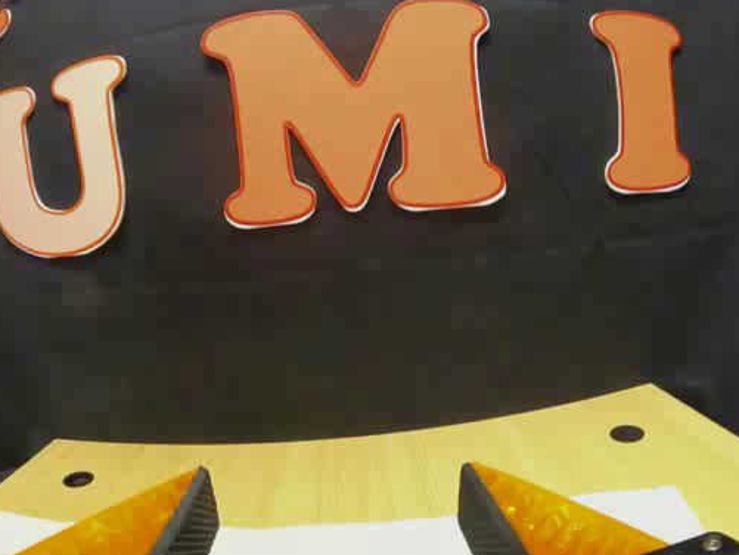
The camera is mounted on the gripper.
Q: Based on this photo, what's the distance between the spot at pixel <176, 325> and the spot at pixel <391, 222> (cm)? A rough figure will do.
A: 33 cm
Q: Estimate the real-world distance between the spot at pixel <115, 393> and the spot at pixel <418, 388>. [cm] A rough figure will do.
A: 47 cm
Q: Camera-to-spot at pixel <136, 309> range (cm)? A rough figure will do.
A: 60 cm
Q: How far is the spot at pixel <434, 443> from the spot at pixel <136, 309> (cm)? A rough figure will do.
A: 49 cm
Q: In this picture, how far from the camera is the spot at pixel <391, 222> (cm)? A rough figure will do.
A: 60 cm
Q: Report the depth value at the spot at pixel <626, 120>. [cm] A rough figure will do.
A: 59 cm
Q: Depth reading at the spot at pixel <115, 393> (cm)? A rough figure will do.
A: 63 cm
